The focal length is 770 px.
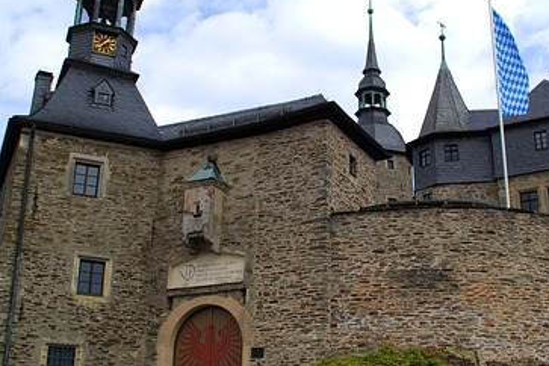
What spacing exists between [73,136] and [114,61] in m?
4.06

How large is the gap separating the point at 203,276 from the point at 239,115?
6052 millimetres

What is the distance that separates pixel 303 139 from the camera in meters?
16.9

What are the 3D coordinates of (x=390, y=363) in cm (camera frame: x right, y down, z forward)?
(208, 322, 1364)

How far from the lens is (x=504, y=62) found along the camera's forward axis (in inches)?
829

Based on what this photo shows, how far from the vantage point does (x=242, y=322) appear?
639 inches

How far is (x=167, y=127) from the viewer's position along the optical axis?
74.6ft

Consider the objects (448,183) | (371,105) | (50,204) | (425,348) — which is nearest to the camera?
(425,348)

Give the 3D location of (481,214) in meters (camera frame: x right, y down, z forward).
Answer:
(4.33, 0.65, 15.78)

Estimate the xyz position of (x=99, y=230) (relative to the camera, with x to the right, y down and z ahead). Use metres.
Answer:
(-4.00, 1.08, 18.04)

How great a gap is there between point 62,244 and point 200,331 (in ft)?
12.0

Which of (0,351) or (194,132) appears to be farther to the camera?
(194,132)

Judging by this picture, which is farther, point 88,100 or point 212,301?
point 88,100

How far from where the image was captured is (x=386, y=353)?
45.9 feet

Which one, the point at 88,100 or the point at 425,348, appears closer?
the point at 425,348

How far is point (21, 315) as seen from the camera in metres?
16.7

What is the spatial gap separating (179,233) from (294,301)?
12.1 ft

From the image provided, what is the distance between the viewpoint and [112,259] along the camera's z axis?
706 inches

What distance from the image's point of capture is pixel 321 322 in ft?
50.4

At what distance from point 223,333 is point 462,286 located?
5170 millimetres

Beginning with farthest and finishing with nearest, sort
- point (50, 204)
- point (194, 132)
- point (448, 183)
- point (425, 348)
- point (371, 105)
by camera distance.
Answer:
point (371, 105) → point (448, 183) → point (194, 132) → point (50, 204) → point (425, 348)

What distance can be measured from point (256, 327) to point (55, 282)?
464 cm

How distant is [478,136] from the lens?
95.9ft
